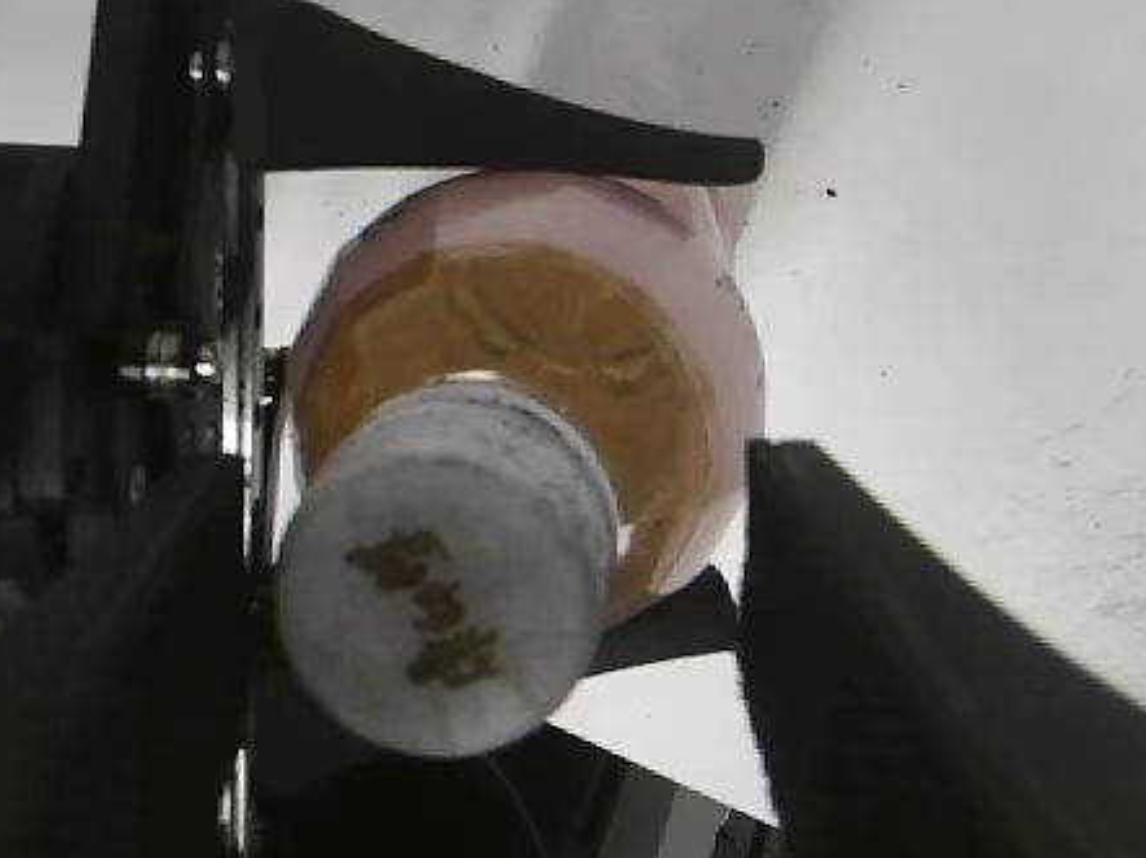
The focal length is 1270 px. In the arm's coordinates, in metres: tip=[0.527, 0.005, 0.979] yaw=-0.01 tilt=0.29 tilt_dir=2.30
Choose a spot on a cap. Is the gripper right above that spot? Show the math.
Cap: at (447, 597)
Spot straight below the gripper: (500, 542)
Gap right in the image ≈ -0.002 m
Gap up in the image ≈ 0.001 m
Image right, in the arm's axes = (cos(yaw), sin(yaw)) = (cos(-0.01), sin(-0.01)) = (1.000, -0.010)
Image up, in the arm's axes = (-sin(yaw), cos(yaw)) = (0.010, 1.000)
Move = gap right × image right + gap up × image up = -0.002 × (1.000, -0.010) + 0.001 × (0.010, 1.000) = (-0.002, 0.001) m
New position = tip + move = (0.527, 0.005) + (-0.002, 0.001) = (0.525, 0.006) m
Distance to move = √((-0.002)² + 0.001²) = 0.002 m
Lined up (within 0.02 m)? 0.002 < 0.02, so yes
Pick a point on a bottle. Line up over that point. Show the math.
Bottle: at (532, 338)
Spot straight below the gripper: (500, 542)
Gap right in the image ≈ -0.001 m
Gap up in the image ≈ 0.014 m
Image right, in the arm's axes = (cos(yaw), sin(yaw)) = (cos(-0.01), sin(-0.01)) = (1.000, -0.010)
Image up, in the arm's axes = (-sin(yaw), cos(yaw)) = (0.010, 1.000)
Move = gap right × image right + gap up × image up = -0.001 × (1.000, -0.010) + 0.014 × (0.010, 1.000) = (-0.001, 0.014) m
New position = tip + move = (0.527, 0.005) + (-0.001, 0.014) = (0.526, 0.019) m
Distance to move = √((-0.001)² + 0.014²) = 0.014 m
Lined up before moving (within 0.02 m)? 0.014 < 0.02, so yes
